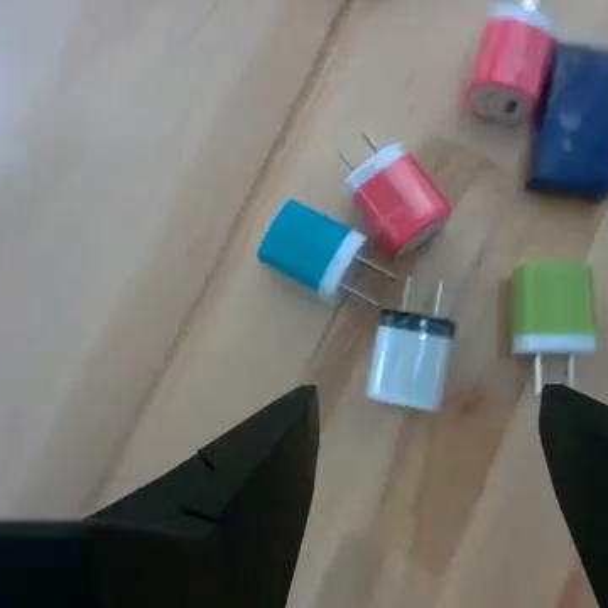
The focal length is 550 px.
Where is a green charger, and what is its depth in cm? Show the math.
Location: (553, 284)
Edge pixels: (512, 328), (595, 328)
Size in the image = 595 - 512 = 83 px
Real size ≈ 2.9 cm
Distance from the camera = focal length * real size / size in the image = 550 * 2.9 / 83 = 19.2 cm
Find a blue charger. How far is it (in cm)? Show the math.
Location: (575, 162)
Edge pixels: (570, 195), (592, 48)
Size in the image = sqrt((592 - 570)^2 + (195 - 48)^2) = 149 px
Real size ≈ 6.1 cm
Distance from the camera = focal length * real size / size in the image = 550 * 6.1 / 149 = 22.5 cm
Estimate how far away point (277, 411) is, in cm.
9.1
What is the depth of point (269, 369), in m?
0.23
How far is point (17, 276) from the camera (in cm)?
23.2
